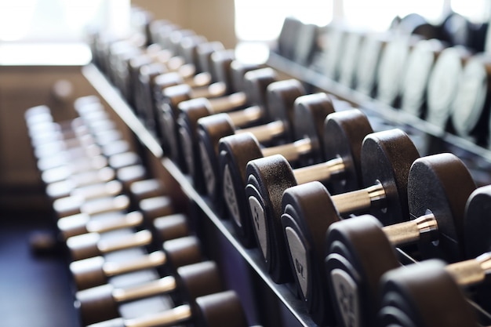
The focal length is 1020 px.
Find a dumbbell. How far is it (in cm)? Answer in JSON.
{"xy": [286, 176], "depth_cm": 165.3}
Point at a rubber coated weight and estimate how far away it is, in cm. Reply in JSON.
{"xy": [337, 206], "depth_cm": 165.6}
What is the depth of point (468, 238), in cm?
149.6
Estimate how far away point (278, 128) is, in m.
2.158
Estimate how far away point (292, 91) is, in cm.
216.2
